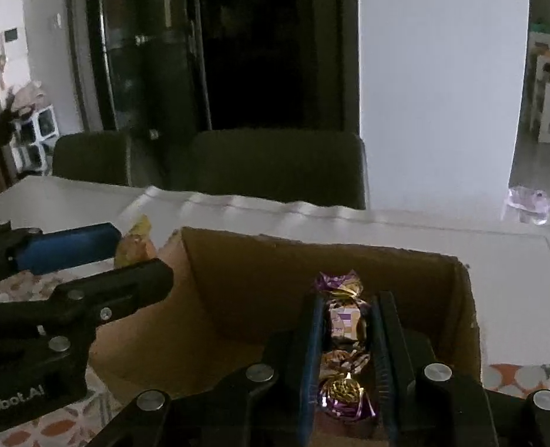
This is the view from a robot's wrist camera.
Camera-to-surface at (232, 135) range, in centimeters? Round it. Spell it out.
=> Seventy centimetres.
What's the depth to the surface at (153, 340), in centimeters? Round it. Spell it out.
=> Twenty-seven centimetres.
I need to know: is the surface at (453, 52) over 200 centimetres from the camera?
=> No.
